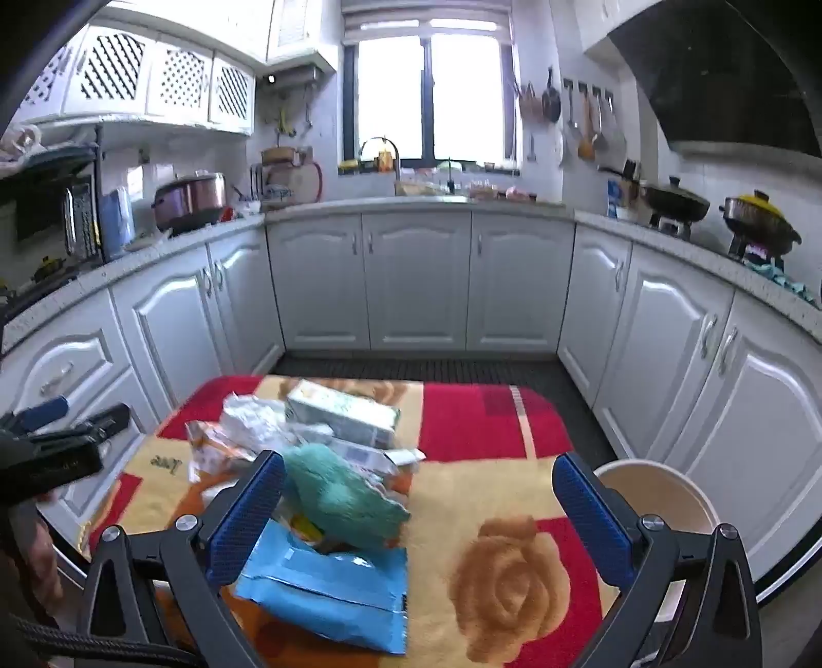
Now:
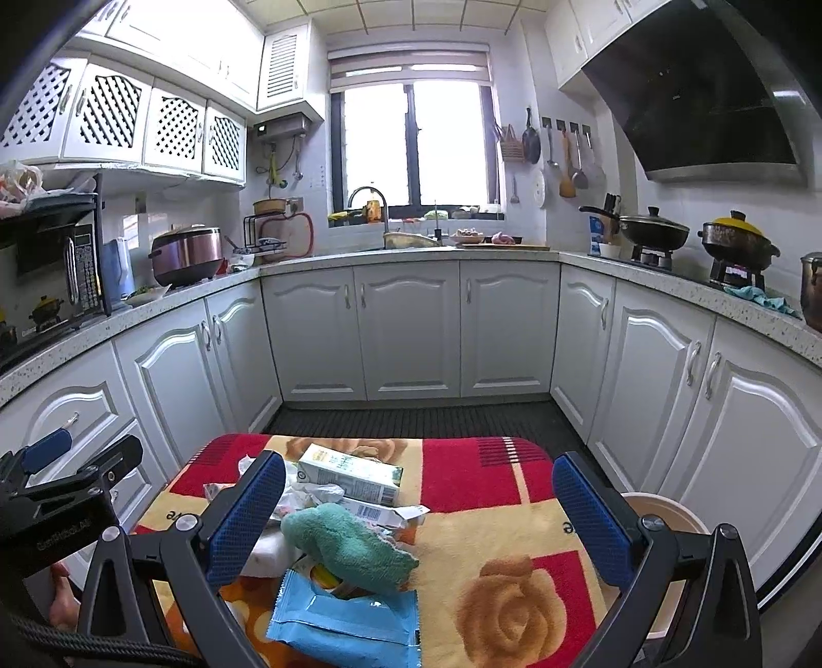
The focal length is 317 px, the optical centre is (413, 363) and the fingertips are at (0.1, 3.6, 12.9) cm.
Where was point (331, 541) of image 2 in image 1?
[312, 485]
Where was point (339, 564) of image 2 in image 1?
[320, 512]
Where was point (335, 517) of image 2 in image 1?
[319, 458]
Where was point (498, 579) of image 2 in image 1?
[497, 541]
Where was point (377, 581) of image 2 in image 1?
[361, 534]
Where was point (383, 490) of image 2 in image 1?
[377, 433]
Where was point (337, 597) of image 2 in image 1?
[318, 552]
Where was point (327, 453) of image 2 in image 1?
[319, 391]
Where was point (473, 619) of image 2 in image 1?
[468, 586]
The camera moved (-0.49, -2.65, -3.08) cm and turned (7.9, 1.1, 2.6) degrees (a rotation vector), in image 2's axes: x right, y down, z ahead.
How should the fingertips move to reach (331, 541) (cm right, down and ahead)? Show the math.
Match in image 1: (312, 485)
Lens distortion: too large to triangulate
Depth by eye: about 23.3 cm
Right of the camera: about -7.0 cm
Down from the camera: about 15.1 cm
Offset = (right, down, depth) - fingertips = (-7.0, 15.1, 23.3) - (0.1, 3.6, 12.9) = (-7.1, 11.5, 10.4) cm
If I closed now, would that point be between the fingertips? no
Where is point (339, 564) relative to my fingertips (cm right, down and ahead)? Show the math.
Match in image 1: (320, 512)
Lens distortion: too large to triangulate
Depth by eye: about 22.5 cm
Right of the camera: about -6.3 cm
Down from the camera: about 17.1 cm
Offset = (right, down, depth) - fingertips = (-6.3, 17.1, 22.5) - (0.1, 3.6, 12.9) = (-6.4, 13.5, 9.6) cm
If I closed now, would that point be between the fingertips? no
